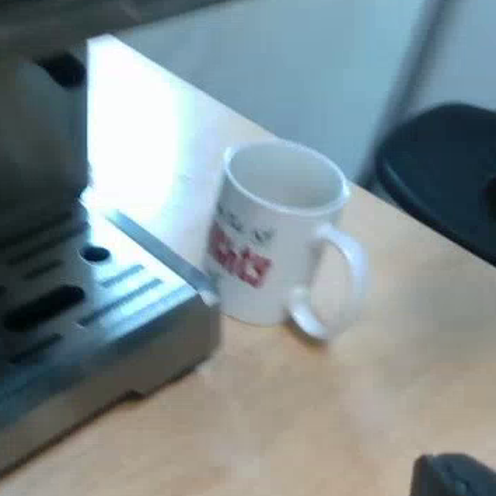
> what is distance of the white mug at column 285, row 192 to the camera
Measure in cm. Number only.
58.5
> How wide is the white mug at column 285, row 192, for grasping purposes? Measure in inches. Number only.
3.8
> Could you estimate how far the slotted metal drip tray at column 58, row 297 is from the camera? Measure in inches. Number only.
18.8
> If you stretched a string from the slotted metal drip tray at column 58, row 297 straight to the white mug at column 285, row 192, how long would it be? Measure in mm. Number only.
198
